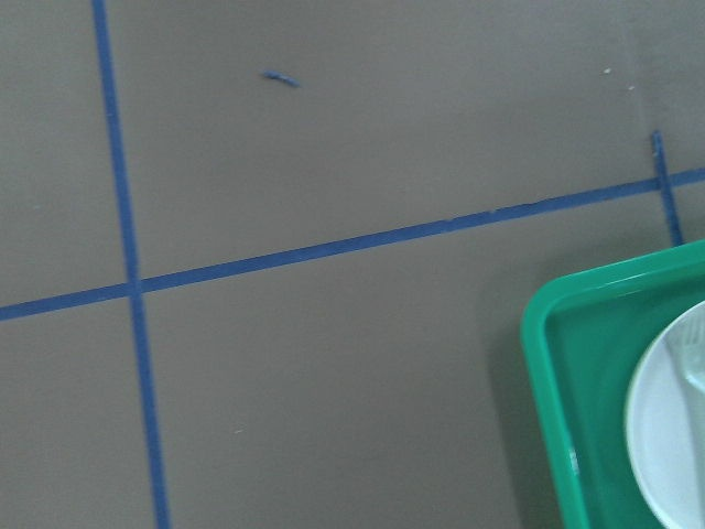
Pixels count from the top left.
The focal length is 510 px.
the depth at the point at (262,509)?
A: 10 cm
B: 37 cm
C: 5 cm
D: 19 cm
B
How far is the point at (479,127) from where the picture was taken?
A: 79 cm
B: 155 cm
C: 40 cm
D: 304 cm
C
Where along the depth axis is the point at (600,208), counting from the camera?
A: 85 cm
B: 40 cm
B
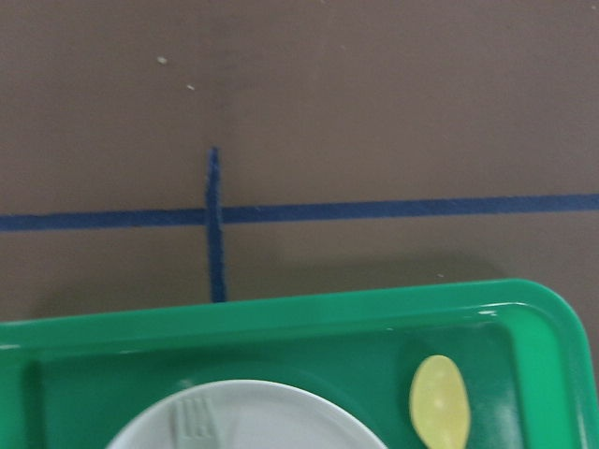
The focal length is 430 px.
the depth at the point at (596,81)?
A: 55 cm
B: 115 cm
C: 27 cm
C
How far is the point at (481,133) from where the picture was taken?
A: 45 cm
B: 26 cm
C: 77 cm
B
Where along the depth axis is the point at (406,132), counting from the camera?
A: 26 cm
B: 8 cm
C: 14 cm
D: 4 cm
A
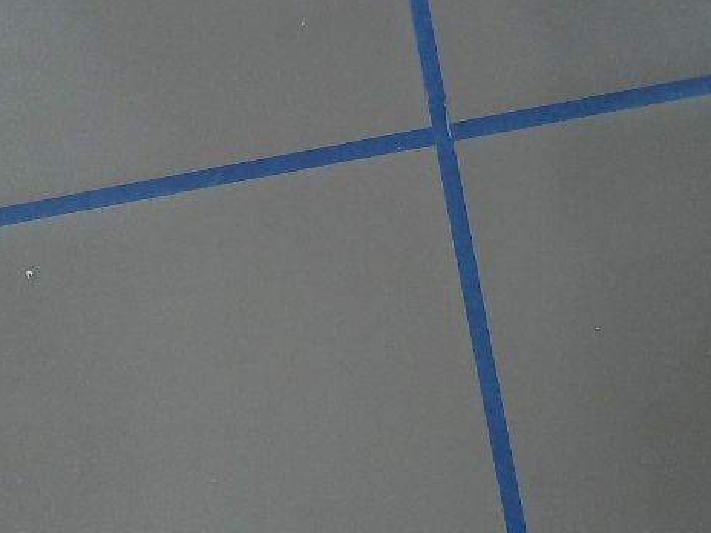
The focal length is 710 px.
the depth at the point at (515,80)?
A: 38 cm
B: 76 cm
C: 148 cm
A
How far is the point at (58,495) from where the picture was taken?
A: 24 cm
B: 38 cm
B
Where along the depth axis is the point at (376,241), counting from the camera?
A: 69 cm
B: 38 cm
B
